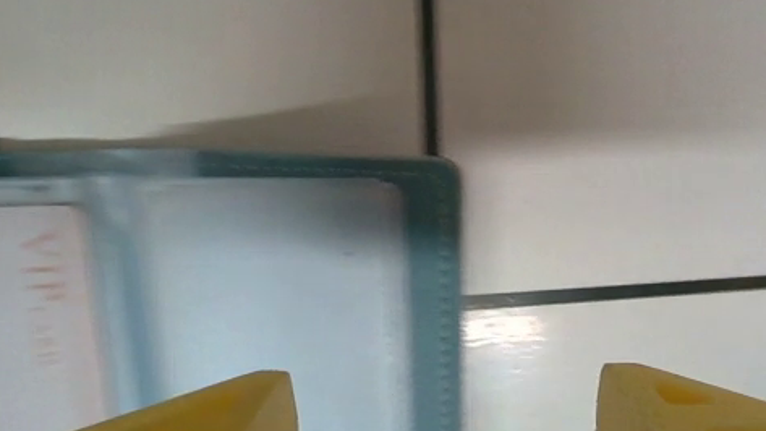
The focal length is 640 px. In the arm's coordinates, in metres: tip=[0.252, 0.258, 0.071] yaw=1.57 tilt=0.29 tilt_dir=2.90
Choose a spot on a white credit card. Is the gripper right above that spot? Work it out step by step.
White credit card: at (8, 370)
Going straight down, the gripper lands at: (425, 267)
Error right in the picture ≈ -0.095 m
Error up in the picture ≈ -0.018 m
Picture right, in the arm's axes = (cos(yaw), sin(yaw)) = (cos(1.57), sin(1.57)) = (0.001, 1.000)
Picture up, in the arm's axes = (-sin(yaw), cos(yaw)) = (-1.000, 0.001)
Move = error right × picture right + error up × picture up = -0.095 × (0.001, 1.000) + (-0.018) × (-1.000, 0.001) = (0.018, -0.095) m
New position = tip + move = (0.252, 0.258) + (0.018, -0.095) = (0.270, 0.163) m
Distance to move = √(0.018² + (-0.095)²) = 0.097 m
Lined up (within 0.02 m)? 0.097 ≥ 0.02, so no
